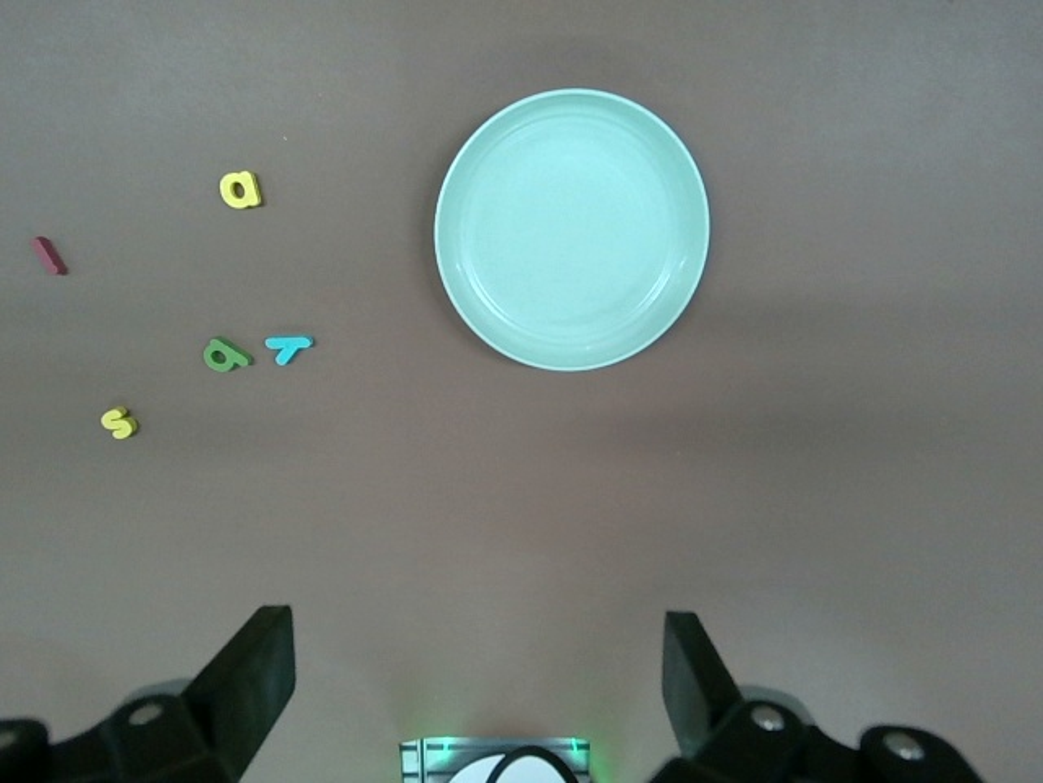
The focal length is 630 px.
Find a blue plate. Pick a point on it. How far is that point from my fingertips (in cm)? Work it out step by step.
Where the fingertips would meet: at (484, 624), depth ≈ 16.4 cm
Blue plate: at (574, 212), depth ≈ 46.9 cm
Forward = object depth - fingertip depth = 46.9 - 16.4 = 30.5 cm
Right of the fingertips ≈ 4.7 cm
Down from the fingertips ≈ -19.4 cm
Straight-line distance = √(forward² + right² + down²) = √(30.5² + 4.7² + (-19.4)²) = 36.5 cm
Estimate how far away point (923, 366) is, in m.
0.522
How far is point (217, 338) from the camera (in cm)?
49.5
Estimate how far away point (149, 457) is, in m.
0.532
